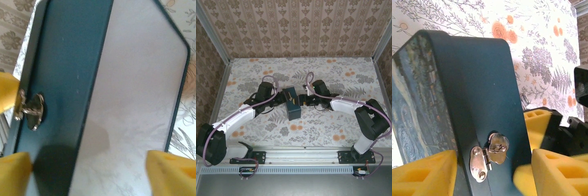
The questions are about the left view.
| the hasp near [31, 110] lateral position vs fingertips (centimeters; use signs: + is right) | -3.3 |
| the hasp near [31, 110] along-axis offset from the fingertips (centimeters) | 1.2 |
